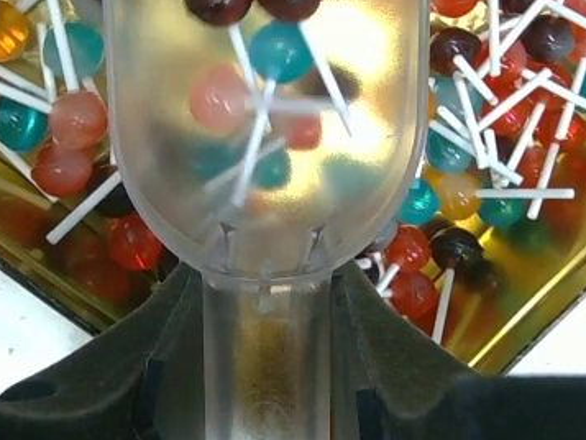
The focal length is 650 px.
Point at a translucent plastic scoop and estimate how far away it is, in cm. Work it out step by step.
Location: (266, 117)
Edges: (125, 178), (409, 178)
Apparent span = 409 − 125 = 284 px
Actual span ≈ 5.5 cm
Depth = focal length × actual span / apparent span = 650 × 5.5 / 284 = 12.6 cm
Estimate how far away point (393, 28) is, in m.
0.124
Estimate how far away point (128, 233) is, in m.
0.166
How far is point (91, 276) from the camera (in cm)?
14.9
